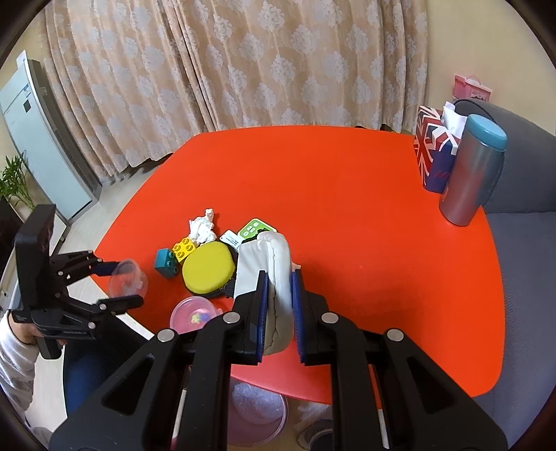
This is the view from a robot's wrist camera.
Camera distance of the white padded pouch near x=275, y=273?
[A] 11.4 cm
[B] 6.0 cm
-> A
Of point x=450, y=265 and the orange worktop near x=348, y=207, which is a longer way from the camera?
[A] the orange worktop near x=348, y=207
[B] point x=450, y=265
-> A
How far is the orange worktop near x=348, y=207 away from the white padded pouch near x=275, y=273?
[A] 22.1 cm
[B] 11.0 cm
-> A
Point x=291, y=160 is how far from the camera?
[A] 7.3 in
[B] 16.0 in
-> B
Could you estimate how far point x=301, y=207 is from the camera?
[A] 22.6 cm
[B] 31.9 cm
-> B
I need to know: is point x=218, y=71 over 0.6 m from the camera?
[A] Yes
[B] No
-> A
